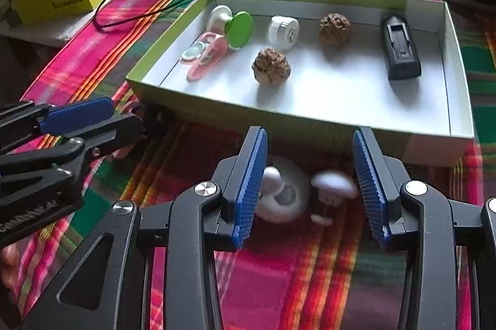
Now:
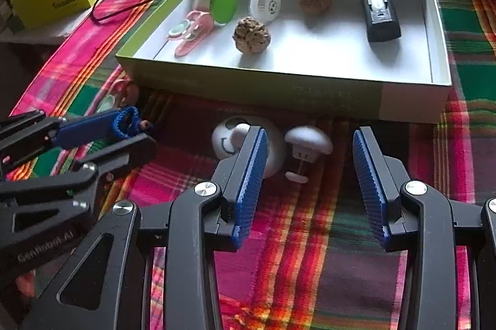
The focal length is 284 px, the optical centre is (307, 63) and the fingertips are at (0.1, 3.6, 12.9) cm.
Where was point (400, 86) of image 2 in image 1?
[426, 137]
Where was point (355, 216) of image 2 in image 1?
[376, 256]
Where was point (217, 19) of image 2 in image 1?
[232, 42]
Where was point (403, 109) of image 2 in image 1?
[425, 156]
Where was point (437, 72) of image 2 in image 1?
[457, 118]
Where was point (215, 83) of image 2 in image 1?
[234, 117]
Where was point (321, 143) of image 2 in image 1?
[346, 188]
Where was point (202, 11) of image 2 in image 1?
[217, 33]
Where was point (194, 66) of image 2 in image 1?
[214, 101]
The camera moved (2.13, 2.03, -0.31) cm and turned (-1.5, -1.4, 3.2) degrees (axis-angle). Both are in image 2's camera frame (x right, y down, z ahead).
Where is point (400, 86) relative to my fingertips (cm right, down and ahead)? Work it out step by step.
Match in image 1: (426, 137)
Lens distortion: too large to triangulate
Depth ≈ 14.1 cm
Right of the camera ≈ 4.8 cm
Down from the camera ≈ 1.2 cm
From the fingertips = (right, down, depth) − fingertips = (4.8, 1.2, 14.1) − (0.1, 3.6, 12.9) = (4.7, -2.4, 1.2) cm
Would closing now pinch that exact spot? no
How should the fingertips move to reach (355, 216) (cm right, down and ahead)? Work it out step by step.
Match in image 1: (376, 256)
Lens distortion: too large to triangulate
Depth ≈ 12.8 cm
Right of the camera ≈ 2.5 cm
Down from the camera ≈ 7.8 cm
From the fingertips = (right, down, depth) − fingertips = (2.5, 7.8, 12.8) − (0.1, 3.6, 12.9) = (2.4, 4.2, -0.1) cm
Would closing now pinch that exact spot? no
